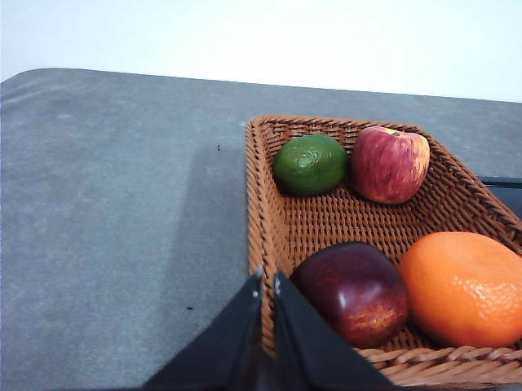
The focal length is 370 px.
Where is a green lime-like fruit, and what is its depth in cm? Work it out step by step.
Location: (311, 165)
Endpoints: (305, 135), (314, 195)
Size in the image = sqrt((314 - 305)^2 + (195 - 135)^2) = 61 px
Physical size ≈ 5.7 cm
Depth = focal length * physical size / size in the image = 370 * 5.7 / 61 = 34.6 cm
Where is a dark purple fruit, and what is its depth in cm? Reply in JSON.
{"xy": [352, 293], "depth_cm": 19.2}
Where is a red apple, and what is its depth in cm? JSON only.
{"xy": [391, 164], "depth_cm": 33.0}
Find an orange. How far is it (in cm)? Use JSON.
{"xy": [462, 288], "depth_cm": 20.6}
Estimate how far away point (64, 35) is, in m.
0.641
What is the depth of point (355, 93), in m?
0.725
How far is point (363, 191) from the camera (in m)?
0.354
